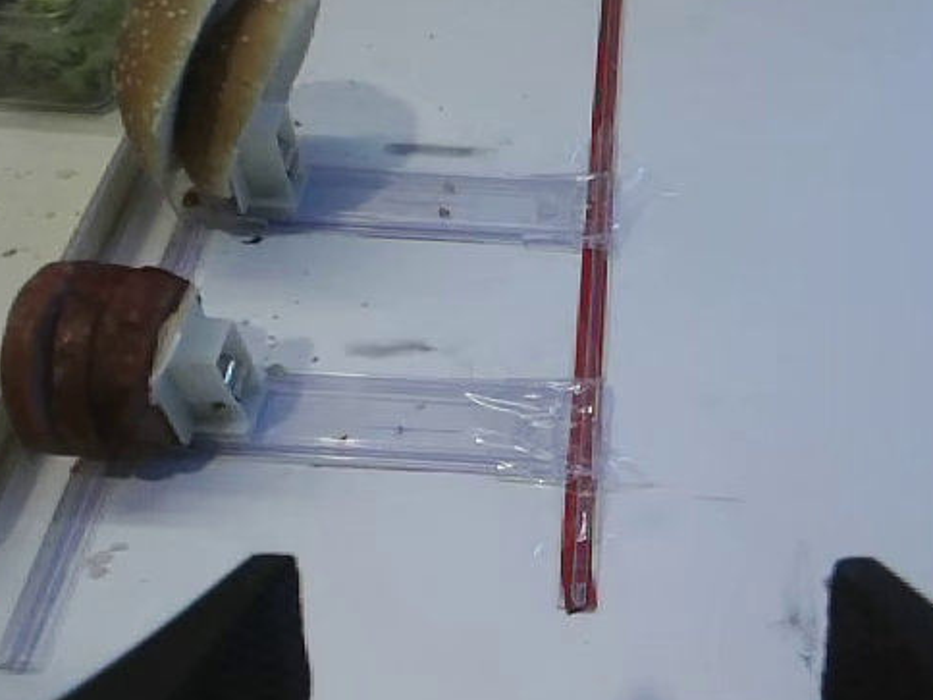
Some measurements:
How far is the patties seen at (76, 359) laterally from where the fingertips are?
It's 14.3 centimetres to the left.
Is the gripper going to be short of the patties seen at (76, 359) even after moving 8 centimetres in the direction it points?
yes
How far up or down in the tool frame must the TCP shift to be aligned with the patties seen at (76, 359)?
It's 2.6 centimetres down.
